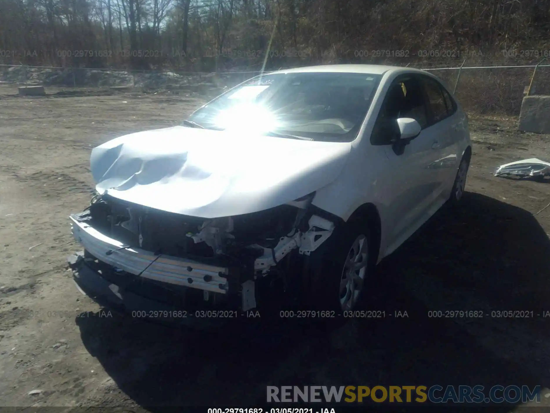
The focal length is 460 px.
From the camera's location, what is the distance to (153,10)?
40448mm

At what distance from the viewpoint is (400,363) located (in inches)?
117

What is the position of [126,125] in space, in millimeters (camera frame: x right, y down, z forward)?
(-3766, -2042, 11560)

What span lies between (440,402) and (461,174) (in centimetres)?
385

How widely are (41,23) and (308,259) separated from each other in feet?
121

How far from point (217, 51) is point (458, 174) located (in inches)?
1501

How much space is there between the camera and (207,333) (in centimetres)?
272

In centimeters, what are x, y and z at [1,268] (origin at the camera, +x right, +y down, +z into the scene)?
(-247, 56, 412)

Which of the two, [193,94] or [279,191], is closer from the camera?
[279,191]

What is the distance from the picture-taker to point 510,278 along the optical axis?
412 centimetres

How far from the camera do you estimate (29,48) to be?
1259 inches

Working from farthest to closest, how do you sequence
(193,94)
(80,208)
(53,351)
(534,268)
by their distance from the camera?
(193,94), (80,208), (534,268), (53,351)

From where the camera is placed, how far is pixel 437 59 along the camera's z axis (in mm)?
18801

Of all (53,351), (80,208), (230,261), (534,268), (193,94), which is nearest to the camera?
(230,261)

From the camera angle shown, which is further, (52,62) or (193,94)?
(52,62)

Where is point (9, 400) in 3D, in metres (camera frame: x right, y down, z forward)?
(-1.54, 1.13, 2.65)

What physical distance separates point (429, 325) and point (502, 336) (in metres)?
0.50

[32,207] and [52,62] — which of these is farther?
[52,62]

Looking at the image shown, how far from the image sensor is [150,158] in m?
3.22

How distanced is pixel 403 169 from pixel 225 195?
69.2 inches

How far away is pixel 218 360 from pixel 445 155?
327cm

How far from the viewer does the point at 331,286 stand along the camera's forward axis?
115 inches

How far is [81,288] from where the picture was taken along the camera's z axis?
312 centimetres
